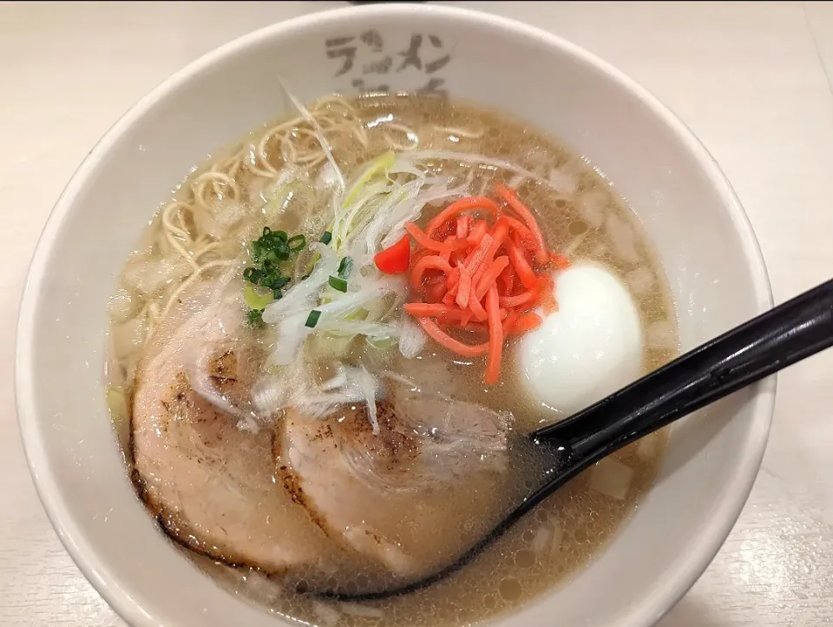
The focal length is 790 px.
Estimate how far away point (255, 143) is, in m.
0.273
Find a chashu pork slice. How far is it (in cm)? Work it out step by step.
Pixel: (212, 447)
Endpoints: (167, 317), (264, 570)
Span in the image = √((264 - 167)² + (570 - 317)²) = 271 px
Physical span ≈ 7.8 cm
Distance from the camera = focal length × physical span / span in the image = 790 × 7.8 / 271 = 22.7 cm
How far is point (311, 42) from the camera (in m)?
0.251
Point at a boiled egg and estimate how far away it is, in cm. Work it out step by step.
Pixel: (582, 342)
Endpoints: (551, 408), (613, 276)
Span in the image = √((613 - 551)² + (408 - 276)²) = 146 px
Physical span ≈ 4.4 cm
Distance from the camera = focal length × physical span / span in the image = 790 × 4.4 / 146 = 23.8 cm
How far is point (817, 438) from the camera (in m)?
0.249
